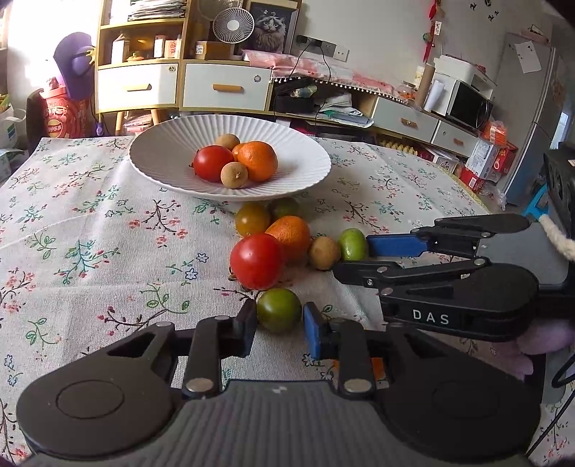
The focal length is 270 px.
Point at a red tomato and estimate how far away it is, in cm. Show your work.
Location: (256, 260)
Edge pixels: (252, 235), (261, 289)
Apparent span = √((261 - 252)² + (289 - 235)²) = 55 px
True span ≈ 3.5 cm
Depth = focal length × true span / apparent span = 270 × 3.5 / 55 = 17.2 cm
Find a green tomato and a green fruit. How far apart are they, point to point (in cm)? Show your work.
Green tomato: pixel (284, 206), depth ≈ 22.5 cm
Green fruit: pixel (278, 305), depth ≈ 14.6 cm
Gap across the image ≈ 6.6 cm
Depth gap = 22.5 - 14.6 = 7.9 cm
Total distance = √(gap across the image² + depth gap²) = √(6.6² + 7.9²) = 10.3 cm
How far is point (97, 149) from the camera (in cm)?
29.6
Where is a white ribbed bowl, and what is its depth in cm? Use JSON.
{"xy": [162, 153], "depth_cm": 25.5}
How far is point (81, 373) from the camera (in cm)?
5.2
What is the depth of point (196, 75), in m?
0.89
